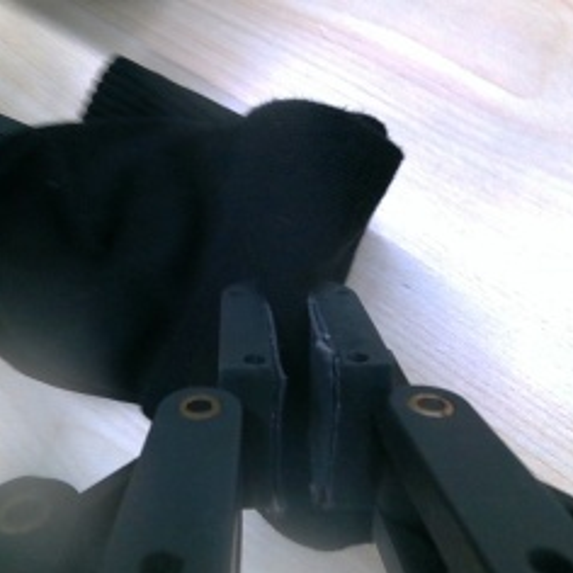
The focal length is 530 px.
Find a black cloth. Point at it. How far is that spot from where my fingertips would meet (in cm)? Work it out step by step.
Where the fingertips would meet: at (281, 321), depth ≈ 11.2 cm
Black cloth: at (132, 210), depth ≈ 13.0 cm
Forward = object depth - fingertip depth = 13.0 - 11.2 = 1.8 cm
Right of the fingertips ≈ -3.5 cm
Down from the fingertips ≈ -2.6 cm
Straight-line distance = sqrt(forward^2 + right^2 + down^2) = sqrt(1.8^2 + (-3.5)^2 + (-2.6)^2) = 4.7 cm
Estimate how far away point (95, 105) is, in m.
0.153
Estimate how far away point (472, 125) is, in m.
0.149
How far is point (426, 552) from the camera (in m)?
0.064
